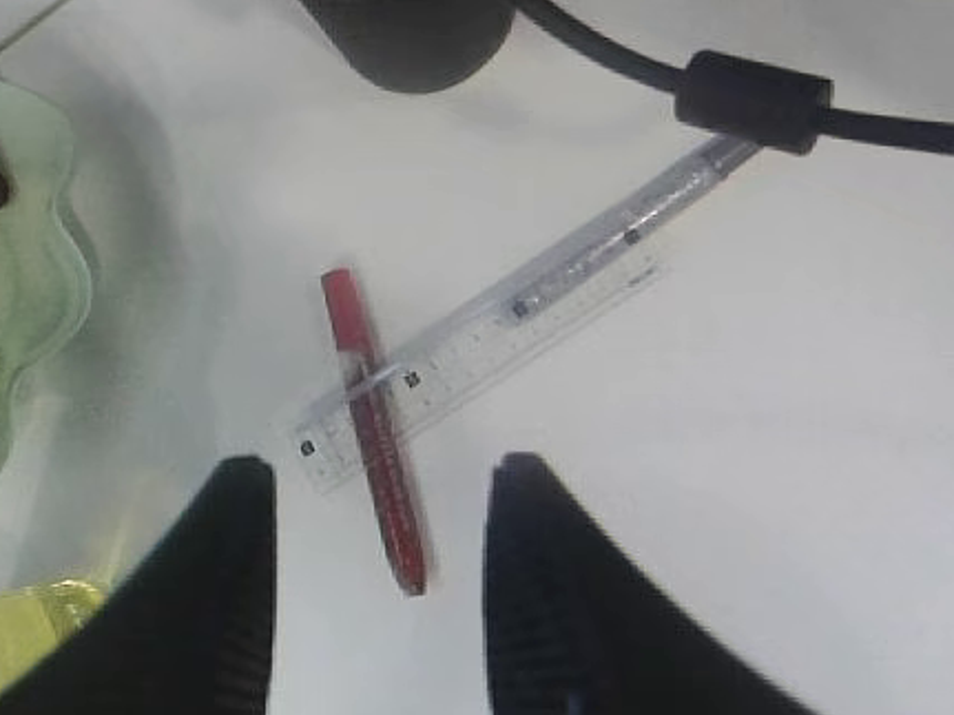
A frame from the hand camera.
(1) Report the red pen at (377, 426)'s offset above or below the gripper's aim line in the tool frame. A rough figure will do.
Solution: down 0.15 m
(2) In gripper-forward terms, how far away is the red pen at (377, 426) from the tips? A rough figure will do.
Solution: 0.27 m
